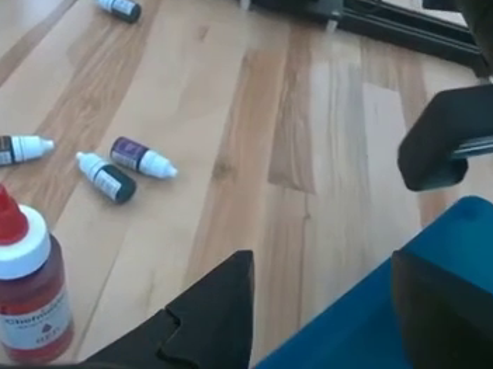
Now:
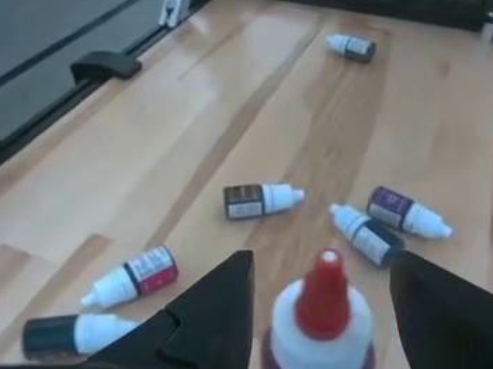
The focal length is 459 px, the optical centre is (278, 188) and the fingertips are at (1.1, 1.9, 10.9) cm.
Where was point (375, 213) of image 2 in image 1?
[117, 159]
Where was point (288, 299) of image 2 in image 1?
out of view
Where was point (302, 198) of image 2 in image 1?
[52, 148]
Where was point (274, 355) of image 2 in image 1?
out of view
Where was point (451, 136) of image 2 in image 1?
[197, 93]
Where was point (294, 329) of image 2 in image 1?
out of view
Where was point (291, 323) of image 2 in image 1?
out of view
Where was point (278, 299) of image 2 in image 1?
out of view
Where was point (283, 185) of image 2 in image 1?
[32, 137]
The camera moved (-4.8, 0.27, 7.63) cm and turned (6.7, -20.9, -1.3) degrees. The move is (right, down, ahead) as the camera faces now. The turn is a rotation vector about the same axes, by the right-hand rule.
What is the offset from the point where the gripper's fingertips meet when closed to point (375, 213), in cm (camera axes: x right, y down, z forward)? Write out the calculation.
In image 1: (117, 159)
Lens distortion: small
Without the rotation = (117, 159) rotated by (-6.7, 20.9, 1.3) degrees = (291, 212)
Shift in x = 291 - 375 = -84 px
Pixels from centre = 291 - 278 = 13 px
Depth = (focal length · move right - pixels from centre · move ahead) / shift = (459 · (-4.8) - 13 · 7.63) / (-84) = (-2203.2 - 99.19) / (-84) = -2302.39 / (-84) = 27.4 cm
Right of the camera = (x - centre x) · depth / focal length = (375 - 278) · 27.4 / 459 = 5.8 cm
Down from the camera = (y - centre y) · depth / focal length = (213 - 188) · 27.4 / 459 = 1.5 cm
Offset = (right, down, depth) - fingertips = (5.8, 1.5, 27.4) - (1.1, 1.9, 10.9) = (4.7, -0.4, 16.5) cm
Between the fingers? no
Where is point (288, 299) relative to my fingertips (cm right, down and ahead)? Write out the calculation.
In image 1: out of view, so can't triangulate
Estimated depth ≈ 12.4 cm
Right of the camera = (x - centre x) · depth / focal length = (288 - 278) · 12.4 / 459 = 0.3 cm
Down from the camera = (y - centre y) · depth / focal length = (299 - 188) · 12.4 / 459 = 3.0 cm
Offset = (right, down, depth) - fingertips = (0.3, 3.0, 12.4) - (1.1, 1.9, 10.9) = (-0.8, 1.1, 1.5) cm
Between the fingers? maybe
